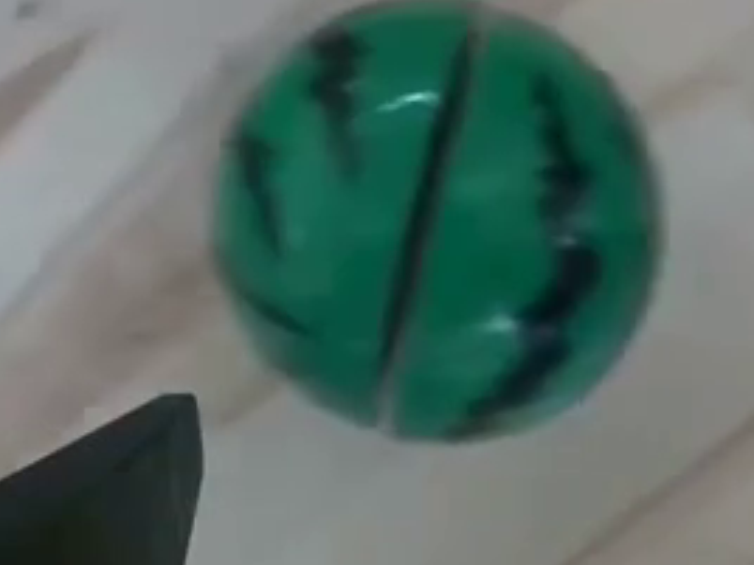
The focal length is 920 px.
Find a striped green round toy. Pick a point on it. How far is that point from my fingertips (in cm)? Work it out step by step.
Where the fingertips would meet: pixel (510, 423), depth ~ 10.9 cm
Striped green round toy: pixel (437, 195), depth ~ 10.4 cm
Forward = object depth - fingertip depth = 10.4 - 10.9 = -0.5 cm
Right of the fingertips ~ -0.9 cm
Down from the fingertips ~ -2.7 cm
Total distance = sqrt(forward**2 + right**2 + down**2) = sqrt((-0.5)**2 + (-0.9)**2 + (-2.7)**2) = 2.9 cm
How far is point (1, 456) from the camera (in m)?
0.171
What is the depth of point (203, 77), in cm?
16.5
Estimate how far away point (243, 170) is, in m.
0.116
